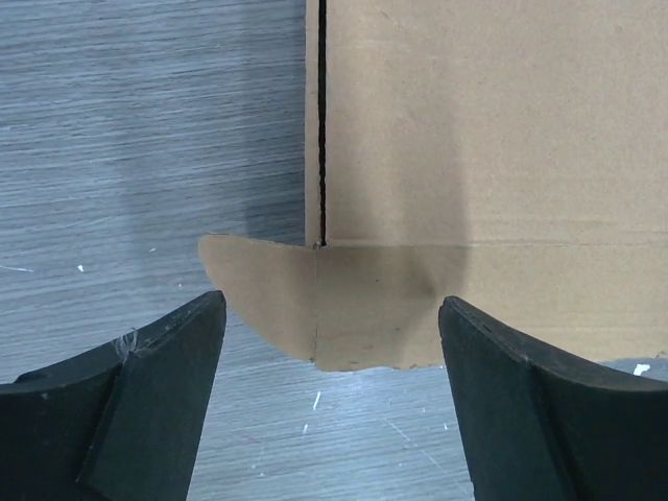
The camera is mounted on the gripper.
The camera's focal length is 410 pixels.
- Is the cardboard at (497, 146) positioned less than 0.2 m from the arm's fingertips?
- Yes
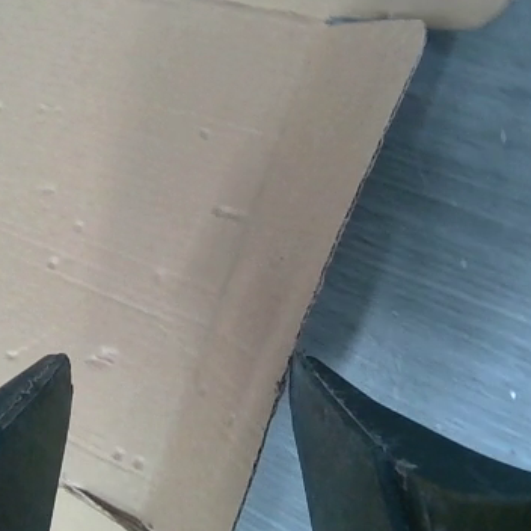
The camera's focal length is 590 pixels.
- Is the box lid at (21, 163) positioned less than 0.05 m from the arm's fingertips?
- No
